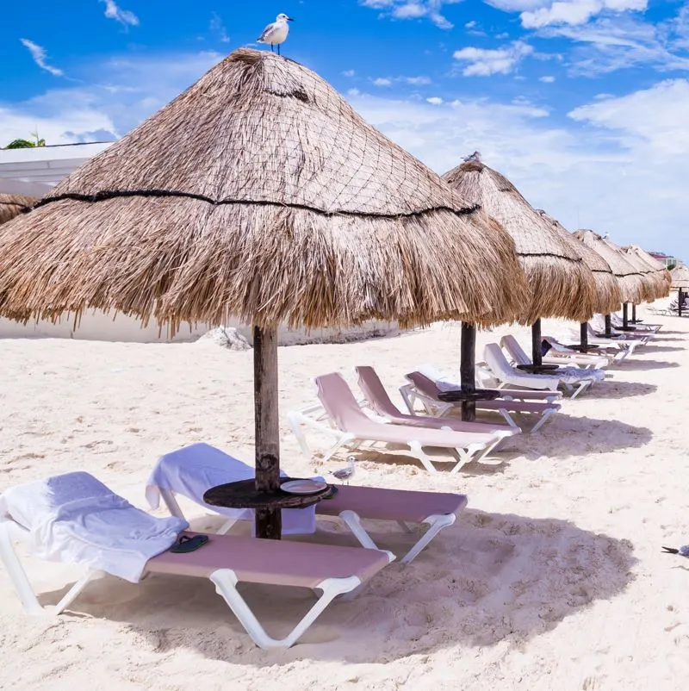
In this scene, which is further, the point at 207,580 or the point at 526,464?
the point at 526,464

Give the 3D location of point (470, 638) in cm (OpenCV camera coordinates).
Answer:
(56, 130, 324)

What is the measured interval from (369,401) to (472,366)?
1.30m

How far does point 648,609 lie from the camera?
3.54 meters

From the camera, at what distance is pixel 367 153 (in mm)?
3814

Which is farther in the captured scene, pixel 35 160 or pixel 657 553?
pixel 35 160

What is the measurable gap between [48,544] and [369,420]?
3671 millimetres

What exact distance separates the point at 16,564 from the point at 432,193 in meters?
2.78

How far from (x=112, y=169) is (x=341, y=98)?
4.51 ft

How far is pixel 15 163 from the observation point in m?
15.1

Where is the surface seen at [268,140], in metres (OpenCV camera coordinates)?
(-0.38, -1.02, 3.61)

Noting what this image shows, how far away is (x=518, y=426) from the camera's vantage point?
27.0ft

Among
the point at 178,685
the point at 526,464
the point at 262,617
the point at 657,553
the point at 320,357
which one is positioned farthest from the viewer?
the point at 320,357

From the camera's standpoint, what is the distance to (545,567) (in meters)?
4.07

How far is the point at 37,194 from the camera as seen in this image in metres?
13.7

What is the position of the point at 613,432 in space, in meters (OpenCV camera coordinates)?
(2.83, 0.92, 7.65)

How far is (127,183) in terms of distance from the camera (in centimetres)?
354

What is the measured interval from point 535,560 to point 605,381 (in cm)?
796

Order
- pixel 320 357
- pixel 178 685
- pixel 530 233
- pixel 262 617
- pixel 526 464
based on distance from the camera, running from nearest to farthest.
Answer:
1. pixel 178 685
2. pixel 262 617
3. pixel 526 464
4. pixel 530 233
5. pixel 320 357

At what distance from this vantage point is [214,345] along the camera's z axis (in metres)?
13.0

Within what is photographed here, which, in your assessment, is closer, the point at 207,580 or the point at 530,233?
the point at 207,580

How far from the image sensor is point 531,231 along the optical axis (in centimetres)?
825

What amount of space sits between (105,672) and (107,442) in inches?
173
